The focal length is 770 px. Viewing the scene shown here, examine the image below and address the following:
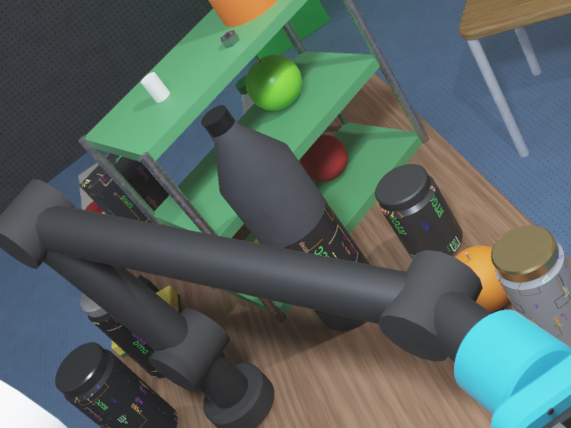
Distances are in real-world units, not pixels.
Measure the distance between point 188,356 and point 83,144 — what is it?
0.304 metres

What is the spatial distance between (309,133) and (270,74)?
0.097 meters

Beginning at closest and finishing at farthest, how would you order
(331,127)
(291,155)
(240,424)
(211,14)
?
1. (291,155)
2. (240,424)
3. (211,14)
4. (331,127)

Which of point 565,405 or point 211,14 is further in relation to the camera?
point 211,14

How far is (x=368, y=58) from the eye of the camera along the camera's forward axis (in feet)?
3.334

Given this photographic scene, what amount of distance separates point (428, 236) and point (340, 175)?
260 millimetres

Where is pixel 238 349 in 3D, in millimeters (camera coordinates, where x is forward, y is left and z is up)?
(997, 60, -174)

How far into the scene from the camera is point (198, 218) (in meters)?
0.878

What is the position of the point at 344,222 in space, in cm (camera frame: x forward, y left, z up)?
(104.0, -8.0, -1.1)

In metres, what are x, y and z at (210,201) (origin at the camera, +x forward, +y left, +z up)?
(0.973, 0.095, 0.015)

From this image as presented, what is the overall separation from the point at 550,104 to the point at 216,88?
1.742 metres

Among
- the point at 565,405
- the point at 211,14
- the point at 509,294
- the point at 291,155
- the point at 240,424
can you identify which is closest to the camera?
the point at 565,405

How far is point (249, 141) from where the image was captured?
2.565 ft

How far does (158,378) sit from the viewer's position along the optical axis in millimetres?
1039

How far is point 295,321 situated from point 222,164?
275 mm

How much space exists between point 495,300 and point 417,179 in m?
0.161

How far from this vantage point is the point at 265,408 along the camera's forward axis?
885 millimetres

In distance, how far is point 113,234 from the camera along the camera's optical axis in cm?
72.7

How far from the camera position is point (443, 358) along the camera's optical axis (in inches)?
24.46

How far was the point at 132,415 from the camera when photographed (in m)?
0.899

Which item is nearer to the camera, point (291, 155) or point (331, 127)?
point (291, 155)

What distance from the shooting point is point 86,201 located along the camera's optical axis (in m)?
2.486

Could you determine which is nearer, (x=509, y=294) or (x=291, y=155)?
(x=509, y=294)
